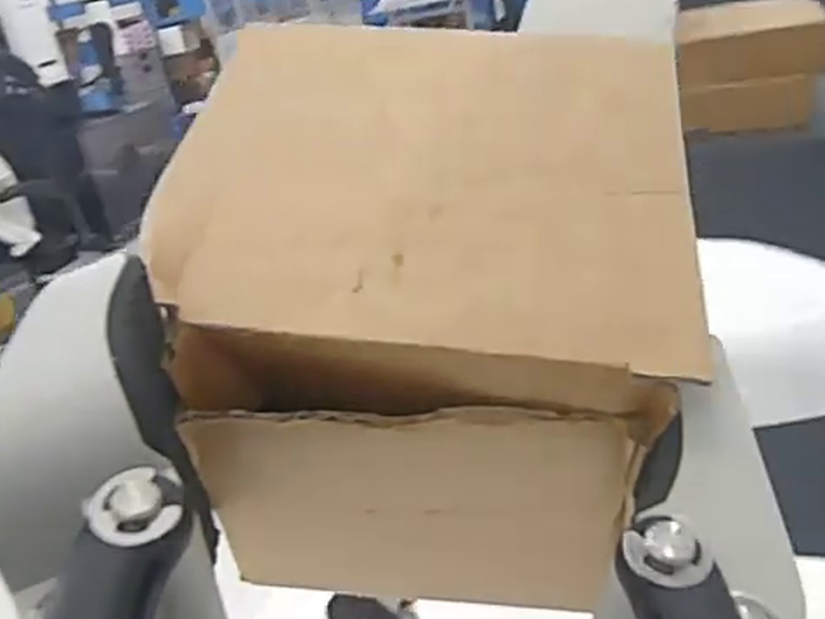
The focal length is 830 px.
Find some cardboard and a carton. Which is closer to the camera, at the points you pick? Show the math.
Cardboard: pixel (427, 274), depth: about 11.6 cm
Carton: pixel (751, 65), depth: about 113.5 cm
Comparison: 11.6 < 113.5
Closer: cardboard
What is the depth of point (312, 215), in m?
0.124
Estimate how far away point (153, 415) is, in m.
0.102
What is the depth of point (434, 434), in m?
0.117
